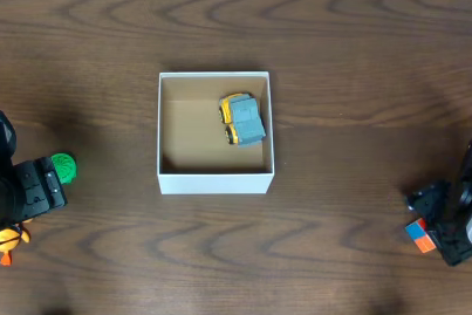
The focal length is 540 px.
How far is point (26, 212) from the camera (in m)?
0.634
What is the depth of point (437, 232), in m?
0.782
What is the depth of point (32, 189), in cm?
63.3
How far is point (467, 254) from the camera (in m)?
0.773
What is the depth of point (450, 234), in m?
0.744
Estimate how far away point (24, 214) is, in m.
0.634
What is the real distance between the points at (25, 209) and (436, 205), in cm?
58.8
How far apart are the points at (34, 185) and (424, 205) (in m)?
0.564
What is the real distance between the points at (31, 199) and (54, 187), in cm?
3.3
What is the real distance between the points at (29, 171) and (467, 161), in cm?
56.7
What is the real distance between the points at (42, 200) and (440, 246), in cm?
57.4
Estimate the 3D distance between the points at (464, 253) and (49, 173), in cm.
59.5
